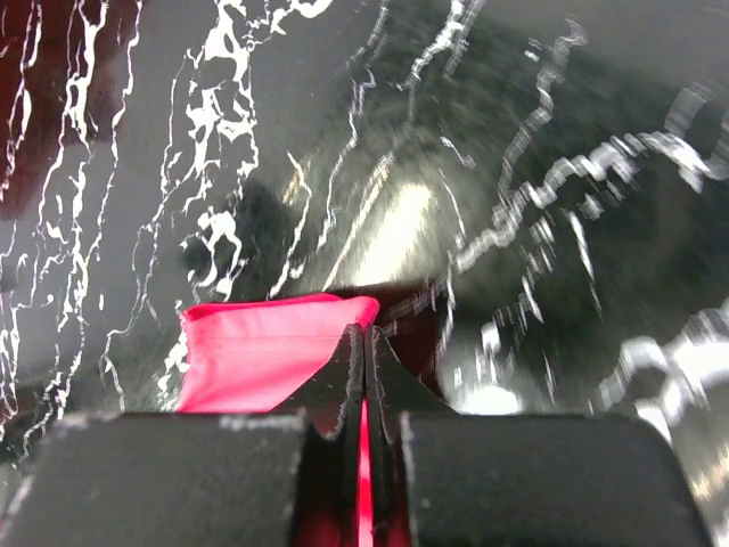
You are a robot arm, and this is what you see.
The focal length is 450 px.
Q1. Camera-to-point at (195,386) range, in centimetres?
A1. Approx. 22.4 cm

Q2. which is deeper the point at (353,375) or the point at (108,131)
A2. The point at (108,131)

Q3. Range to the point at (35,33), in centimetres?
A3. Approx. 26.5 cm

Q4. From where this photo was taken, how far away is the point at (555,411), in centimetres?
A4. Approx. 15.4 cm

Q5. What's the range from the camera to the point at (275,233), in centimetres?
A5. Approx. 20.1 cm

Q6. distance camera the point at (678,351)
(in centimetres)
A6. Approx. 13.5 cm

